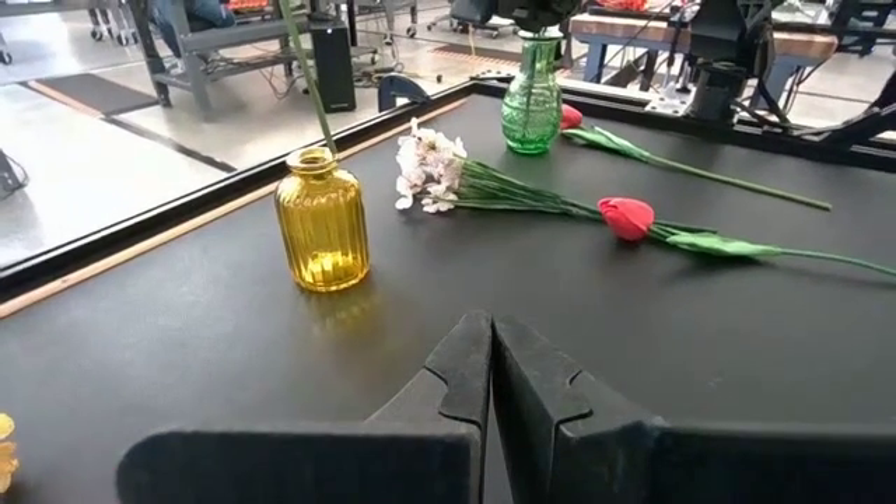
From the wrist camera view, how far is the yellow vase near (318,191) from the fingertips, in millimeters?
236 millimeters

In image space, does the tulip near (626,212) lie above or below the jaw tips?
above

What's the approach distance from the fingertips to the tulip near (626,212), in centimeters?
28.6 centimeters

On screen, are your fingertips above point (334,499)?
yes

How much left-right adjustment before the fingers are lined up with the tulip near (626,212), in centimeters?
right: 14.1 centimeters

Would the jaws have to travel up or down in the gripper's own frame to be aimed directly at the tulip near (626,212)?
down

